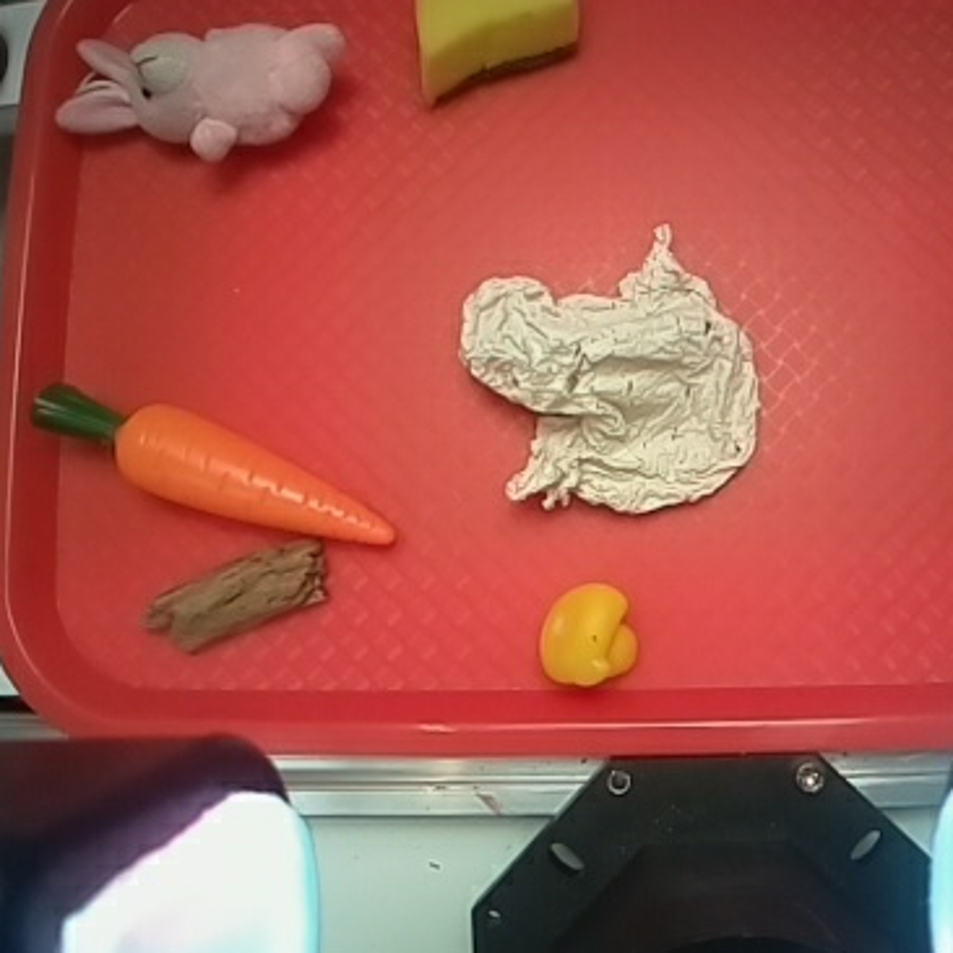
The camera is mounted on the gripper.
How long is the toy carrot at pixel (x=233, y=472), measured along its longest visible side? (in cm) About 13.3 cm, I think.
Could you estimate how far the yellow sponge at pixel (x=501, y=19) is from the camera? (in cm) Its depth is about 28.3 cm.
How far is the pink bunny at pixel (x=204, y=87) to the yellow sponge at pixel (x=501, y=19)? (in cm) They're about 10.4 cm apart.
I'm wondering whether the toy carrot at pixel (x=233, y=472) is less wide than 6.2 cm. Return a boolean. True
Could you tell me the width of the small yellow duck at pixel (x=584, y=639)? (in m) About 0.030 m, judging by the image.
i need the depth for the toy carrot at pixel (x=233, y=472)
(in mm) It's 281 mm away.
